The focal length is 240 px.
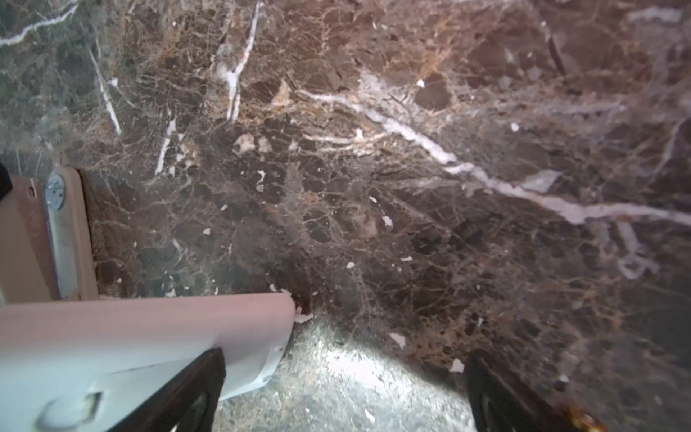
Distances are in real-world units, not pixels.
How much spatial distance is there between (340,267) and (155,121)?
17.3 centimetres

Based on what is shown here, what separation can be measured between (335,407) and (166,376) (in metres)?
0.083

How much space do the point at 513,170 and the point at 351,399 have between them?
12.9cm

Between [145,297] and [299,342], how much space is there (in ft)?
0.421

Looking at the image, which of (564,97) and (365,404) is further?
(365,404)

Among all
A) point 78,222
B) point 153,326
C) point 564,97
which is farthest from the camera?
point 78,222

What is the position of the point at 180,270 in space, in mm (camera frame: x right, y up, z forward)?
(-112, -30, 167)

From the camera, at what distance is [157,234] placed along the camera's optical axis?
0.175 meters

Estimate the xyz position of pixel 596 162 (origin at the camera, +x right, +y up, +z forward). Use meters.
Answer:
(0.101, 0.023, 0.096)

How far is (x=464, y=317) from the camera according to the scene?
0.360 ft

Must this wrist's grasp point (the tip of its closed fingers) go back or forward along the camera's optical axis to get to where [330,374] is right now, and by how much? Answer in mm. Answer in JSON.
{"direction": "forward", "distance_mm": 35}

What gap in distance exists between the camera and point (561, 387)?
98 mm

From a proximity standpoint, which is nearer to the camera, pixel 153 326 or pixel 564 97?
pixel 153 326

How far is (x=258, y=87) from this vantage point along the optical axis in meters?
0.150

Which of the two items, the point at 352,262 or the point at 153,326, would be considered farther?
the point at 352,262

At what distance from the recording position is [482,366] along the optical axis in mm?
79

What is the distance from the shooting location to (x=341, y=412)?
0.417ft

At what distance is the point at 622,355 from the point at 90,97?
0.371 meters

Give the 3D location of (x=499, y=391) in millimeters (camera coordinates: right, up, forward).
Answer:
(46, -46, 71)

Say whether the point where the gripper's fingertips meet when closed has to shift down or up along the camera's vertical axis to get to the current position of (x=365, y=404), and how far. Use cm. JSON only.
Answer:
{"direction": "down", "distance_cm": 3.5}

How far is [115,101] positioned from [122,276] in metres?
0.131

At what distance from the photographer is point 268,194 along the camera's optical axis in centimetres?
14.6

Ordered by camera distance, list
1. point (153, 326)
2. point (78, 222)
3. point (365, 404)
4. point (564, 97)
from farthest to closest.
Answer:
point (78, 222) > point (365, 404) > point (564, 97) > point (153, 326)

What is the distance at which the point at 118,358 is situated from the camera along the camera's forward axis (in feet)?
0.237

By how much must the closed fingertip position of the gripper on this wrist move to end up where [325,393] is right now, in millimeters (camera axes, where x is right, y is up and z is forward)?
(-8, -35, 36)

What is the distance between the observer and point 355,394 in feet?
0.409

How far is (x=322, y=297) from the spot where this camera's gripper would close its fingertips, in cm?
4.1
